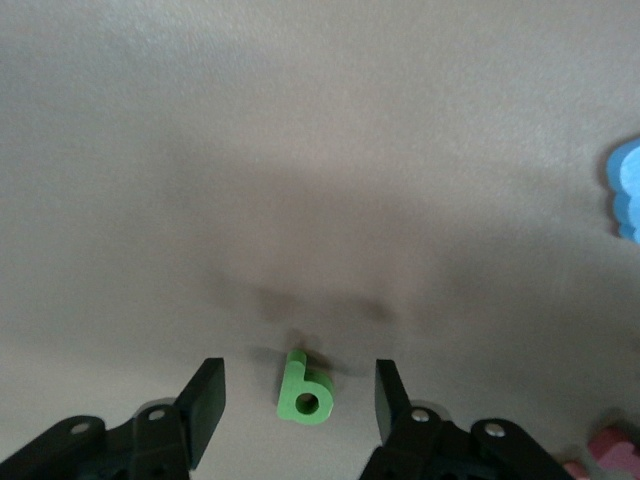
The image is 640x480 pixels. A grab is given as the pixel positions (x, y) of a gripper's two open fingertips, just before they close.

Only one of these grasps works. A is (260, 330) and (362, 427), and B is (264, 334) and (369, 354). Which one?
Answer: A

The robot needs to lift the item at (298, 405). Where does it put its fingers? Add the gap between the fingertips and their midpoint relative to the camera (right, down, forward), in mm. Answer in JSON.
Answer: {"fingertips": [[258, 376], [358, 395]], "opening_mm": 46, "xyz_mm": [-7, 64, 174]}

